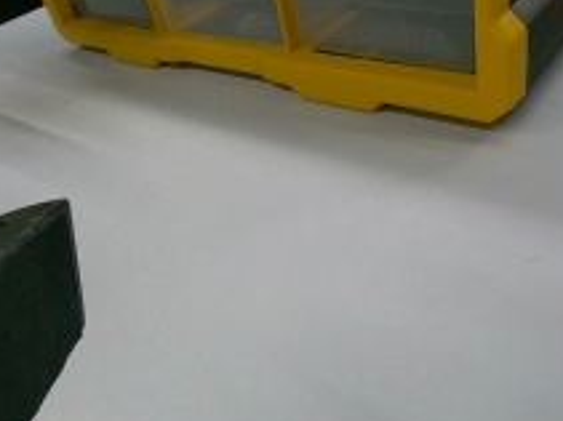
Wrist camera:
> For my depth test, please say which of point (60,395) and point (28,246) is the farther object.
point (60,395)
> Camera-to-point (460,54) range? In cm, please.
26.8 centimetres
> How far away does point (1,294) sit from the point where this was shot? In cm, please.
7.4 centimetres
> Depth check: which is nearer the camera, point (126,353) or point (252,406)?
point (252,406)
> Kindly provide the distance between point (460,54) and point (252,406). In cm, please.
18.4 centimetres
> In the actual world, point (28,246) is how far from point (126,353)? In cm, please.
14.5 centimetres
